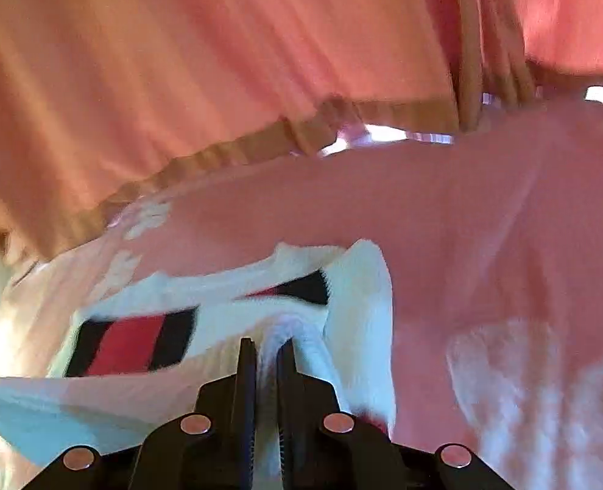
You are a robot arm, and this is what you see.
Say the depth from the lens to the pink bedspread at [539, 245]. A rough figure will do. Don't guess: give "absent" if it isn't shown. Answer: 33 centimetres
